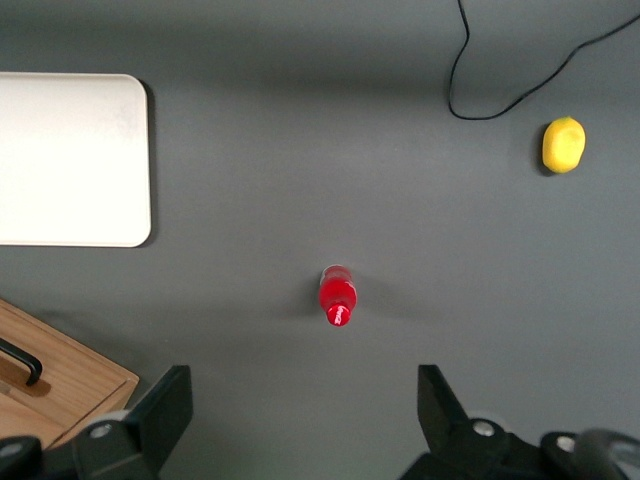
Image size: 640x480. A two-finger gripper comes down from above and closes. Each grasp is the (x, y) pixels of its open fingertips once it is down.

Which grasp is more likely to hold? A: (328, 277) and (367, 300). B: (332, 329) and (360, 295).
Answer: B

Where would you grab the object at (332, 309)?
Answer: [[316, 318], [359, 294]]

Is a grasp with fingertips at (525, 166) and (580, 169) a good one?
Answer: Yes

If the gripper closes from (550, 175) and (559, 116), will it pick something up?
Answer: Yes

